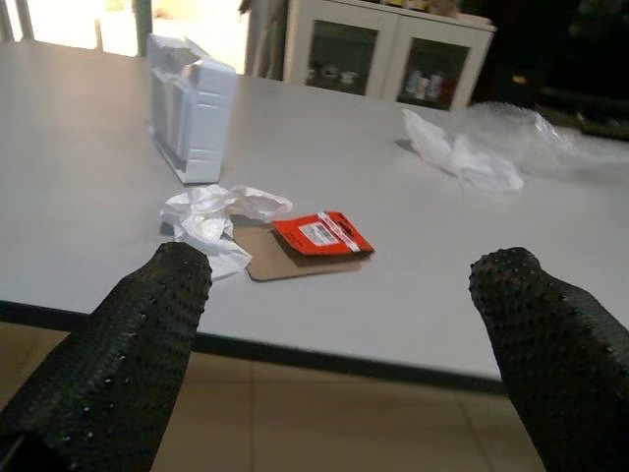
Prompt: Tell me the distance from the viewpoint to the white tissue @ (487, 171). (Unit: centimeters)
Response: 47.2 cm

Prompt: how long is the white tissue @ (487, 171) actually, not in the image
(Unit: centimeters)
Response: 16.1 cm

